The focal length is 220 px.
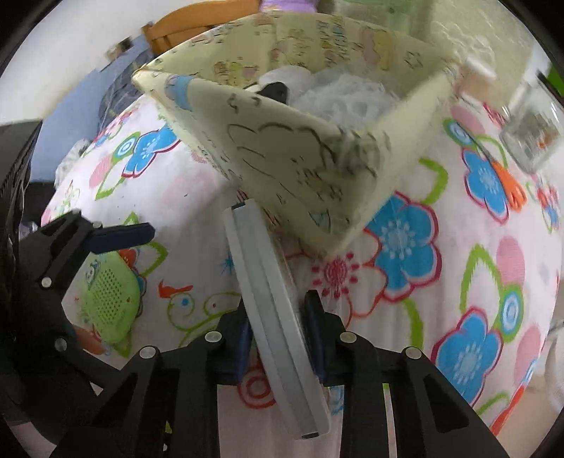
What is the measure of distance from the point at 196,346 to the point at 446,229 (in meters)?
0.174

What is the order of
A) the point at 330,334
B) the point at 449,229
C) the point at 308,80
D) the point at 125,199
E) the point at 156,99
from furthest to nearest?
1. the point at 125,199
2. the point at 308,80
3. the point at 449,229
4. the point at 156,99
5. the point at 330,334

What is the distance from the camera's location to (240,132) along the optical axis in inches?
2.80

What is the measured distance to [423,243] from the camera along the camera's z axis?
0.422 ft

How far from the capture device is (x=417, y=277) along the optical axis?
122 mm

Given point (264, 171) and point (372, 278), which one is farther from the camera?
point (372, 278)

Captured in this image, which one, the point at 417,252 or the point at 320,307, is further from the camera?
the point at 417,252

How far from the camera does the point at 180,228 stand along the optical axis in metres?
0.160

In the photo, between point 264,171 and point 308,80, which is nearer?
point 264,171

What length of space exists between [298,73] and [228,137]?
0.459 ft

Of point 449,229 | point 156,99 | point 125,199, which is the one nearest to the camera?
point 156,99

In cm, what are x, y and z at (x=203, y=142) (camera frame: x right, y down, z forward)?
(-4.8, -6.2, 12.0)

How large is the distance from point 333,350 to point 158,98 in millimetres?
170

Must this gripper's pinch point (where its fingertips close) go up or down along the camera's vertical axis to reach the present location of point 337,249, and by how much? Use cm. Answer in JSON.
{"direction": "up", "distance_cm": 3.2}

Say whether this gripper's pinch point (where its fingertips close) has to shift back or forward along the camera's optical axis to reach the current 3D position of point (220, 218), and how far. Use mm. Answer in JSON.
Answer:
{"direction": "forward", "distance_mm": 27}

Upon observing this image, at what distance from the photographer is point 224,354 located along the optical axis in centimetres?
7.2

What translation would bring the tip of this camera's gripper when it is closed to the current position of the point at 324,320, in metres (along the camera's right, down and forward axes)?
(0.018, -0.001, -0.038)

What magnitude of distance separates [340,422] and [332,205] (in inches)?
5.13

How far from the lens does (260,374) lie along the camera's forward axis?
11.6cm

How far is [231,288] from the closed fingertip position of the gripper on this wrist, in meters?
0.035

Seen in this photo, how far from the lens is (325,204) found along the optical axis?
74mm

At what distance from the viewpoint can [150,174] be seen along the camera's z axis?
0.188m

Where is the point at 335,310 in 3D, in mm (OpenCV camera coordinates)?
(33, 42, 124)

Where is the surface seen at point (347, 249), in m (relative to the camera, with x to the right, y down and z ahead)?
(0.043, 0.005, 0.136)

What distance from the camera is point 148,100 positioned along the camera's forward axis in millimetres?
265

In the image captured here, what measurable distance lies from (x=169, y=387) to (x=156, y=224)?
141mm

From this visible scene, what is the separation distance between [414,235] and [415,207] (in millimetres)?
23
